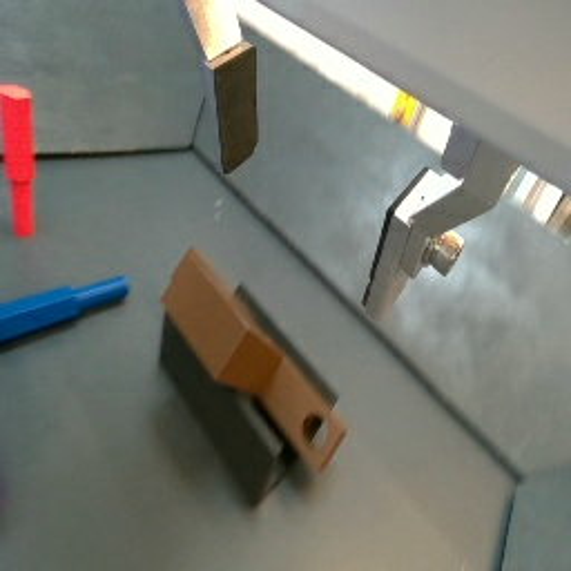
Operator: Report the depth value at the spot at (293, 476).
Robot: about 265 mm
Operator: So which is further, the spot at (313, 279) or the spot at (275, 121)?
Robot: the spot at (275, 121)
Operator: distance camera the spot at (507, 529)
Robot: about 301 mm
